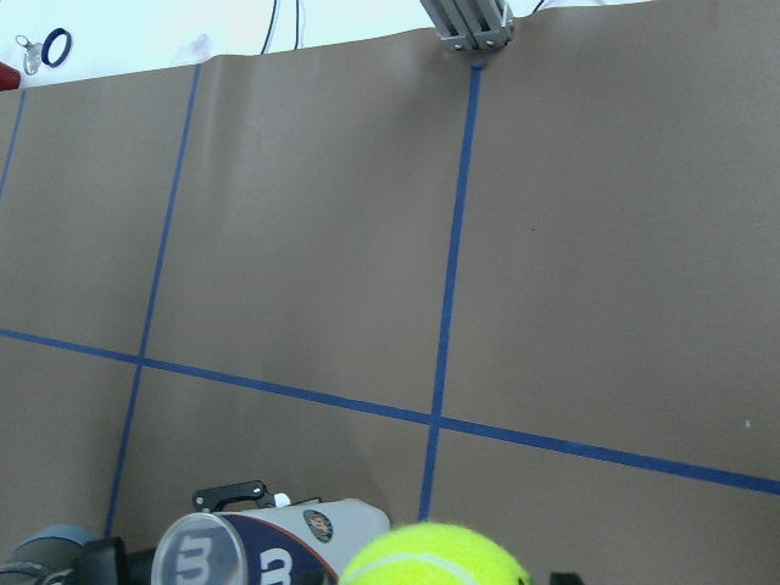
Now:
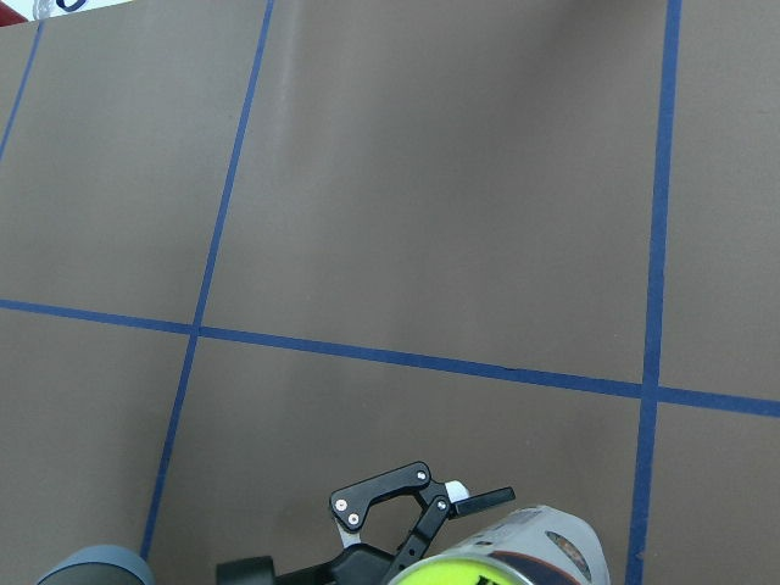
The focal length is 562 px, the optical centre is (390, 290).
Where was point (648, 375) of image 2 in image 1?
[435, 408]
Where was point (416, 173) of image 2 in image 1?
[292, 244]
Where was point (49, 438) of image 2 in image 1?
[39, 441]
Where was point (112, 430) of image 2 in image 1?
[83, 437]
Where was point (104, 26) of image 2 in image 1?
[71, 99]
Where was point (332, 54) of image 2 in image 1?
[237, 139]
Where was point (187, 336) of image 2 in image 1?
[135, 365]
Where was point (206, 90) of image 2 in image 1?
[147, 163]
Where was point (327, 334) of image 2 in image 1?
[229, 368]
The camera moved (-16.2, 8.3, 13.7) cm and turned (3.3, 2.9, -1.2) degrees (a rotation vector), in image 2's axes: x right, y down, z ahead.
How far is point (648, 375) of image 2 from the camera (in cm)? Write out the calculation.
In image 1: (435, 408)
Lens distortion: small
With the camera's turn undone = (435, 408) rotated by (-3.3, -2.9, 1.2) degrees = (404, 443)
Shift in x = 404 − 648 = -244 px
Pixels from centre = 404 − 390 = 14 px
Depth = (focal length × move right − pixels from centre × move ahead) / shift = (562 × (-16.2) − 14 × 13.7) / (-244) = (-9104.4 − 191.8) / (-244) = -9296.2 / (-244) = 38.1 cm
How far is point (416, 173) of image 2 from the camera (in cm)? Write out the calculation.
In image 1: (292, 244)
Lens distortion: small
With the camera's turn undone = (292, 244) rotated by (-3.3, -2.9, 1.2) degrees = (263, 274)
Shift in x = 263 − 416 = -153 px
Pixels from centre = 263 − 390 = -127 px
Depth = (focal length × move right − pixels from centre × move ahead) / shift = (562 × (-16.2) − (-127) × 13.7) / (-153) = (-9104.4 − (-1739.9)) / (-153) = -7364.5 / (-153) = 48.1 cm
